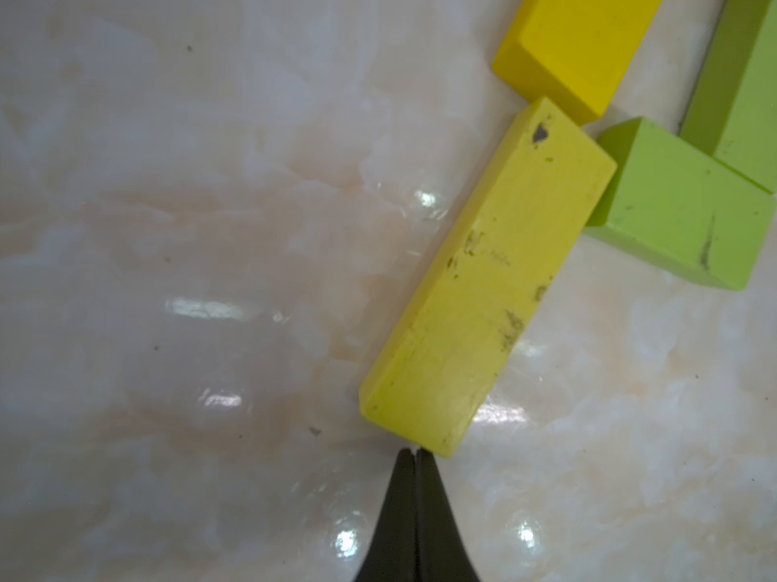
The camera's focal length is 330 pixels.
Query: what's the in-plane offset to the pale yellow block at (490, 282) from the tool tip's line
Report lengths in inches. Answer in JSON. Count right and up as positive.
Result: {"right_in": 0.7, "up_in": 2.0}
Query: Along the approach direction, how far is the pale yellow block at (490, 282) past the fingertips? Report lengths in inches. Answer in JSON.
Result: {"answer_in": 0.5}
